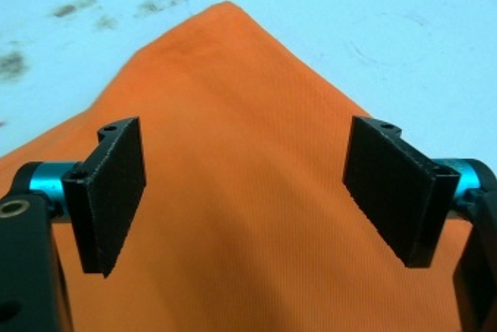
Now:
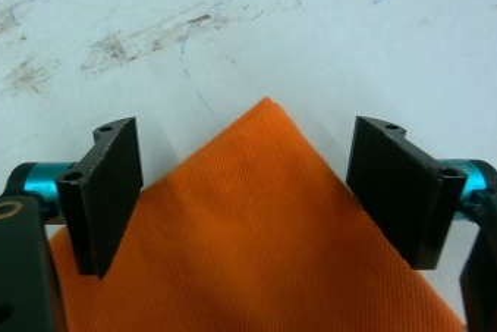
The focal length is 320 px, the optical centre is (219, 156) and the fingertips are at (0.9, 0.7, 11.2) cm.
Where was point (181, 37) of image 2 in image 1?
out of view
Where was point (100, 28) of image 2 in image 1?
out of view
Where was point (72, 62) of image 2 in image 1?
[129, 14]
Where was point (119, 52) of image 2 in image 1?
[153, 7]
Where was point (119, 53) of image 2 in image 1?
[153, 8]
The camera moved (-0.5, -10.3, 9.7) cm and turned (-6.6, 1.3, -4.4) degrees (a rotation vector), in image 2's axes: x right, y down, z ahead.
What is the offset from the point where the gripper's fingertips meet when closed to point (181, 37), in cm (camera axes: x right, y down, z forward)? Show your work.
Match in image 1: out of view, so can't triangulate
Estimated depth ~ 13.5 cm
Right of the camera = (x - centre x) * depth / focal length = (181 - 219) * 13.5 / 320 = -1.6 cm
Down from the camera = (y - centre y) * depth / focal length = (37 - 156) * 13.5 / 320 = -5.0 cm
From the fingertips = (right, down, depth) - fingertips = (-1.6, -5.0, 13.5) - (0.9, 0.7, 11.2) = (-2.5, -5.7, 2.3) cm
Is that point where the fingertips would close? no
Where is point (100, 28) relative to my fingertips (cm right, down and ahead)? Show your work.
Match in image 1: out of view, so can't triangulate
Estimated depth ~ 14.0 cm
Right of the camera = (x - centre x) * depth / focal length = (100 - 219) * 14.0 / 320 = -5.2 cm
Down from the camera = (y - centre y) * depth / focal length = (28 - 156) * 14.0 / 320 = -5.6 cm
From the fingertips = (right, down, depth) - fingertips = (-5.2, -5.6, 14.0) - (0.9, 0.7, 11.2) = (-6.1, -6.3, 2.8) cm
Is that point where the fingertips would close? no
